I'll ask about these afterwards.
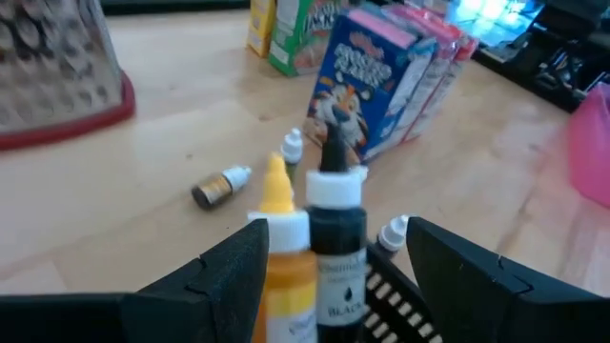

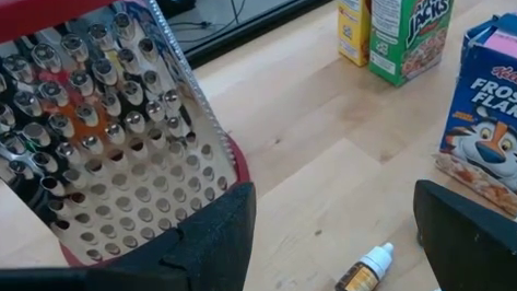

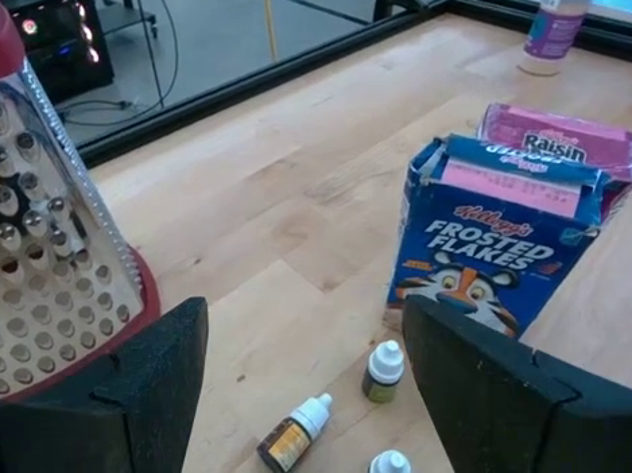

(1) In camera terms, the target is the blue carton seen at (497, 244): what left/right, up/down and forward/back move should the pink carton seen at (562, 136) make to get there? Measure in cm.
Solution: 4.3 to the left, then 5.3 down, then 1.7 back
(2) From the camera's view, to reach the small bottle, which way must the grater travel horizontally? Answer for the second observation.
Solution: right
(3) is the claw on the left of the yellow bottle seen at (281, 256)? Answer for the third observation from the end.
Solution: No
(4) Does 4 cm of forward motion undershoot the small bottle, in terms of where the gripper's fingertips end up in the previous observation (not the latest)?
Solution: Yes
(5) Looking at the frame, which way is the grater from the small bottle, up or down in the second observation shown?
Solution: up
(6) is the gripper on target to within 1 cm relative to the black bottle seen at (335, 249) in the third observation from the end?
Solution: No
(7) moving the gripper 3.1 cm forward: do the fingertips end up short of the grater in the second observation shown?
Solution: Yes
